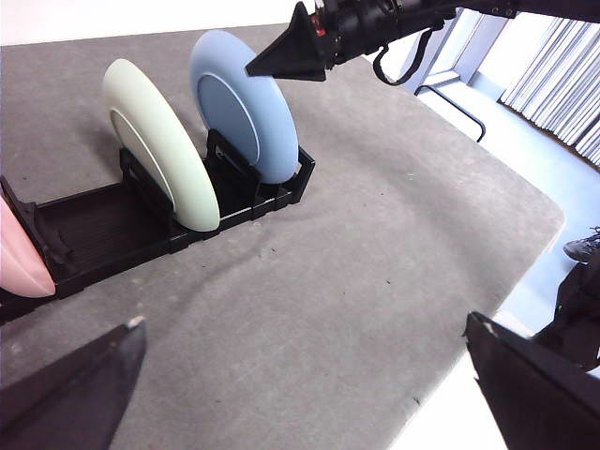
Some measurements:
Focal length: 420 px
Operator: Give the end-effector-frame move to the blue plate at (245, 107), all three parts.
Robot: 0.068 m to the left / 0.030 m up / 0.370 m forward
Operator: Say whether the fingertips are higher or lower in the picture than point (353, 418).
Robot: higher
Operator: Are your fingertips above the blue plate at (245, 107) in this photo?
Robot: no
